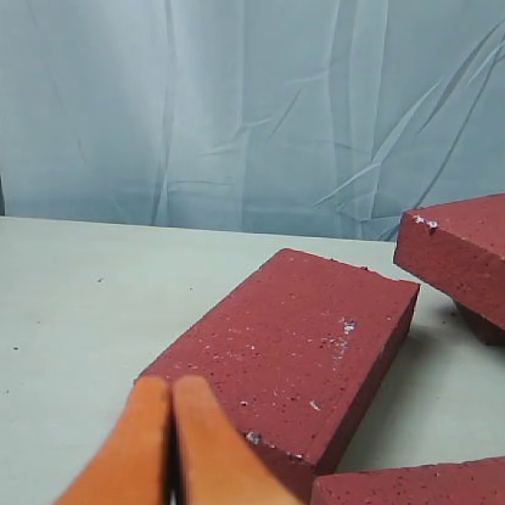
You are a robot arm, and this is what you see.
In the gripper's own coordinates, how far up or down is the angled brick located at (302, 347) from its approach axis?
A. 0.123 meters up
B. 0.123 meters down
B. 0.123 meters down
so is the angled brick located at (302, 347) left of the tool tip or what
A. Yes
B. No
B. No
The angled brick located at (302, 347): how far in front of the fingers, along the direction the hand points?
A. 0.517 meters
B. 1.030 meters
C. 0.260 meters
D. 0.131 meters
C. 0.260 meters
